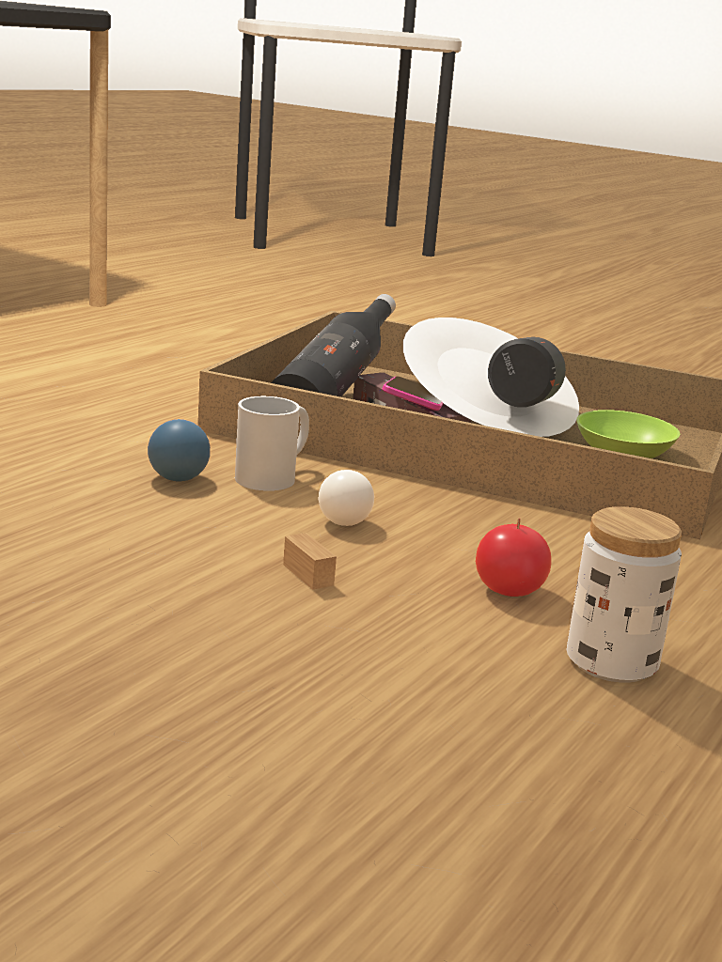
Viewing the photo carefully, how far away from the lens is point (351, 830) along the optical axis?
2.510 ft

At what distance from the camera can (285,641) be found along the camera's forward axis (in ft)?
3.241

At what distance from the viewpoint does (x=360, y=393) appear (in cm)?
158.6

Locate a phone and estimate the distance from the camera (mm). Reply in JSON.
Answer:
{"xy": [412, 393], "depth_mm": 1439}

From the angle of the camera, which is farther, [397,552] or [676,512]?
[676,512]

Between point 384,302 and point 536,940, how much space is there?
1.110m

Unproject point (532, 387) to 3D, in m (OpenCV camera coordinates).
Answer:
(0.209, -0.114, 1.464)

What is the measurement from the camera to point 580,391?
167.2 centimetres

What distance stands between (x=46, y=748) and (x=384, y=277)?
172.8 centimetres

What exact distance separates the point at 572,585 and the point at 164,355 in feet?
2.748

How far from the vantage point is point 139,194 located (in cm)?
317.7

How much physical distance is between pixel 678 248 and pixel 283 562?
225.7 cm

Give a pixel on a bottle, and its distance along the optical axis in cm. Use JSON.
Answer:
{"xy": [339, 351], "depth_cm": 150.6}

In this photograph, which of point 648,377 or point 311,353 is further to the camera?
point 648,377

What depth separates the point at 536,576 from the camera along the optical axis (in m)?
1.073

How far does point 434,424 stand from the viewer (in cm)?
133.9

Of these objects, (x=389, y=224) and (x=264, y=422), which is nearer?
(x=264, y=422)

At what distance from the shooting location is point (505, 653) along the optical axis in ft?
3.279

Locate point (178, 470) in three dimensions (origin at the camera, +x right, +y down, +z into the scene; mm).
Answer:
(-192, -11, 1266)
